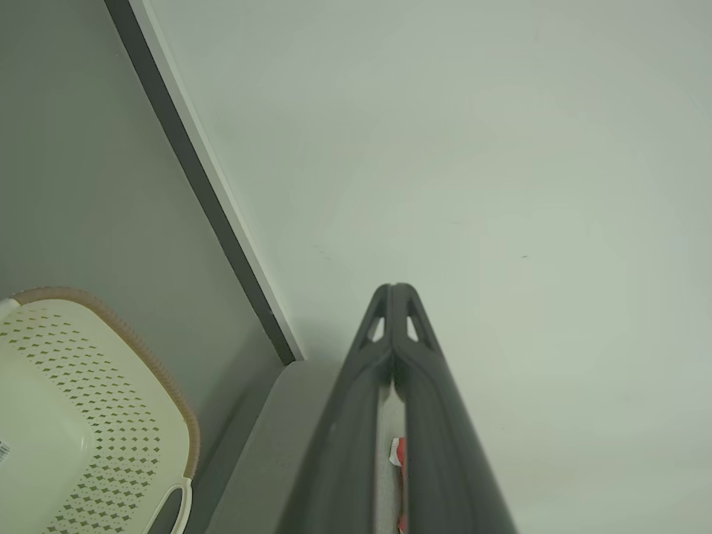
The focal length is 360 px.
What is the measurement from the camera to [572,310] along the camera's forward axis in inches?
23.08

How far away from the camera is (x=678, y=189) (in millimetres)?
445

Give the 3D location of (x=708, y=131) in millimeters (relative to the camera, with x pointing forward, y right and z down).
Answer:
(402, 446, -174)

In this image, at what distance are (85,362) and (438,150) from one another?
52.3cm

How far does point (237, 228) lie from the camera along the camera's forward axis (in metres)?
0.702

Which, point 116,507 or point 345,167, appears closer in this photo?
point 116,507

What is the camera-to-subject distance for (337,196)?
0.631 meters

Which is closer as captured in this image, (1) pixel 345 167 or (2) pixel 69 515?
(2) pixel 69 515

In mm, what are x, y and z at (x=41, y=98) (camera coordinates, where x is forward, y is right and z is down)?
(480, -400, -215)

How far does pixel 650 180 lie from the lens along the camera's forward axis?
1.477ft

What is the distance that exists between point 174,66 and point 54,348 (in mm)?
431

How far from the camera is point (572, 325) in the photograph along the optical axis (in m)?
0.602

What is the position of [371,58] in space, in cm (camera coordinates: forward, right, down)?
(51.3, 2.4, -29.6)

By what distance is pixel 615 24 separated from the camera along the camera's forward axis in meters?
0.389

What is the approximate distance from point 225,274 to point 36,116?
37.1 cm

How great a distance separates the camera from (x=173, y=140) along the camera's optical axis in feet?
2.078

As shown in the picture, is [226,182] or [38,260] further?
[226,182]

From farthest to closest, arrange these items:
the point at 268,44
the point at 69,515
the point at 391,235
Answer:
1. the point at 391,235
2. the point at 268,44
3. the point at 69,515

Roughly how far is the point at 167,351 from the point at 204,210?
26.1 centimetres

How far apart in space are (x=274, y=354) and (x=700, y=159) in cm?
85.1

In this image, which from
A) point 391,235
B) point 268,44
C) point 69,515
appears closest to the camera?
point 69,515

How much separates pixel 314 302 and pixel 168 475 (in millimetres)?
393

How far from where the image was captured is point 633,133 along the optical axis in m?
0.432
